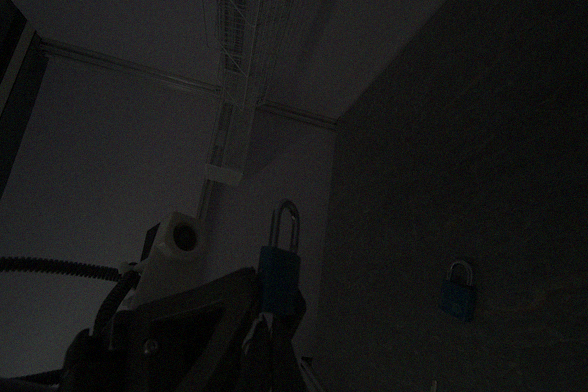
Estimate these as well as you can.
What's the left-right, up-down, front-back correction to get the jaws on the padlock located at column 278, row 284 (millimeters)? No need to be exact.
In gripper coordinates, the offset from the fingertips to the padlock located at column 278, row 284 is 5 mm right, 13 mm up and 11 mm forward.
